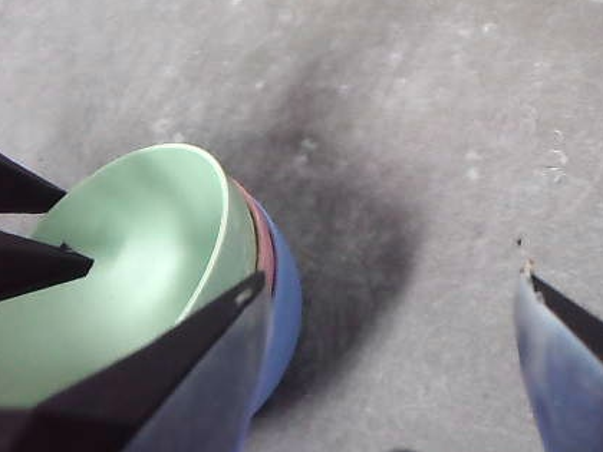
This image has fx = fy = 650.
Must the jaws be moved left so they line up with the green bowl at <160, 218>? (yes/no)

yes

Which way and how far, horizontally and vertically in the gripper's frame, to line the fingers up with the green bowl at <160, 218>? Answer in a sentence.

In the gripper's frame, pointing the fingers straight at the green bowl at <160, 218> calls for a shift of 5.2 in left and 3.6 in down.

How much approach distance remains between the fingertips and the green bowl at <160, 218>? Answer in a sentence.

Along the gripper's pointing direction, the green bowl at <160, 218> lies ahead of the fingertips by 8.6 in.

